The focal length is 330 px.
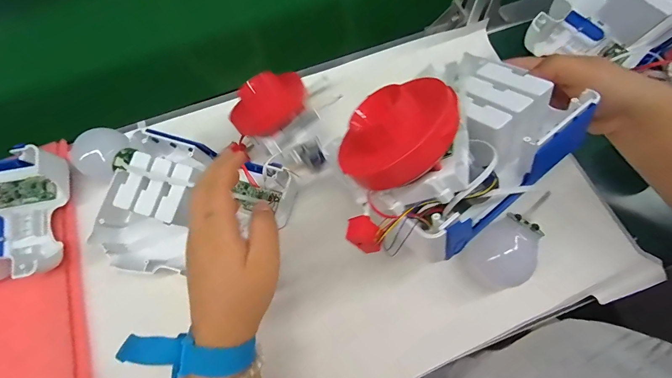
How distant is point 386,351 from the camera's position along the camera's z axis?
33.5 centimetres

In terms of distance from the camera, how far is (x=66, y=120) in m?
0.777

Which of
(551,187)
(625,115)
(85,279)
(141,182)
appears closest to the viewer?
(625,115)

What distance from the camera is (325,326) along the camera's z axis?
340mm

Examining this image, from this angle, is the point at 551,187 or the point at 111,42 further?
the point at 111,42

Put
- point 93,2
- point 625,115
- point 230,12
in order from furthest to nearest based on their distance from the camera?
point 230,12
point 93,2
point 625,115

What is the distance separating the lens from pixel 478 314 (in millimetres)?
331

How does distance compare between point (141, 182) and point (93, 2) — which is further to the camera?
point (93, 2)

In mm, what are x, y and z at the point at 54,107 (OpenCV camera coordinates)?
(-651, -188, 755)

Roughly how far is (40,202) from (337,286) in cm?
34.8

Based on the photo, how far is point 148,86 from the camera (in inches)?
35.11

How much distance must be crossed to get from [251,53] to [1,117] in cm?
58.3

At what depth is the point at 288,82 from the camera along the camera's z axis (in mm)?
349

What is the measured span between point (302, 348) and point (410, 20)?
70.4 cm

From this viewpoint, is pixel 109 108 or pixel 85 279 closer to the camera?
pixel 85 279

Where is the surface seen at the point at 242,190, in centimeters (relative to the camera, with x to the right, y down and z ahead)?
(-10.6, 0.1, 37.1)

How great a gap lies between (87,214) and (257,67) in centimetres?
71.3

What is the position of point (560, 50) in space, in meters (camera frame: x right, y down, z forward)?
(0.282, -0.173, 0.409)

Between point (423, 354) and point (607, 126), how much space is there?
0.893ft

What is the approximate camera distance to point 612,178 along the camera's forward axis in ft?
1.263

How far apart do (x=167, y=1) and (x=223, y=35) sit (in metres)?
0.150

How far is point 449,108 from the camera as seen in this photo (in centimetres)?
20.2

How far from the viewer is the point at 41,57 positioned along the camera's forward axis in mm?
723
